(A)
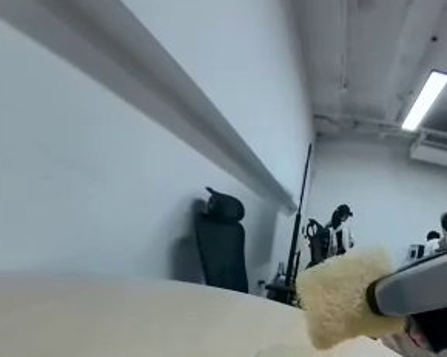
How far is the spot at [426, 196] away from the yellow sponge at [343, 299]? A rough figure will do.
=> It comes to 451 cm.
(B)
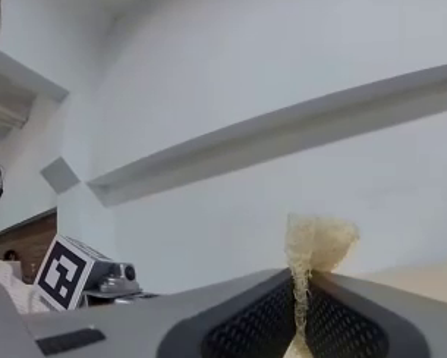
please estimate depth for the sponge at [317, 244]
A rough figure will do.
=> Looks like 10 cm.
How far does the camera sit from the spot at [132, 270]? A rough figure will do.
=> Maybe 28 cm.
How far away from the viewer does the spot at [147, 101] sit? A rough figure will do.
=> Roughly 128 cm from the viewpoint.
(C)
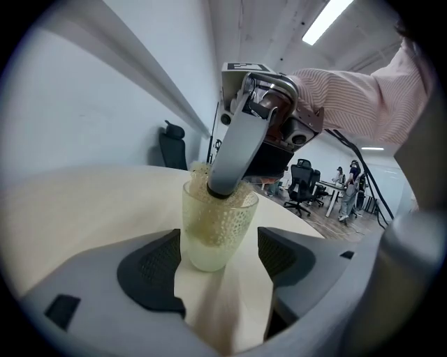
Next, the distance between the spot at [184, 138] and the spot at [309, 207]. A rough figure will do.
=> It's about 343 cm.
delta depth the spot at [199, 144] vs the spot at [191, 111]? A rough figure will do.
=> Close to 131 cm.
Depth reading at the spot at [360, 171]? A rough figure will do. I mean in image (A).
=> The depth is 377 cm.
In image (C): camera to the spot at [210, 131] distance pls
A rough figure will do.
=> The spot at [210, 131] sits about 280 cm away.
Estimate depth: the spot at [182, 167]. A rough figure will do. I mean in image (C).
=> About 123 cm.
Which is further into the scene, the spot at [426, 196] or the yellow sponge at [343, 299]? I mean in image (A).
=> The spot at [426, 196].
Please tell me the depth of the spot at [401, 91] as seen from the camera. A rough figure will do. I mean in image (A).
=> About 272 cm.
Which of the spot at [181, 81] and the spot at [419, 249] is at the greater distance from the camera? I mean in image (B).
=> It would be the spot at [181, 81].
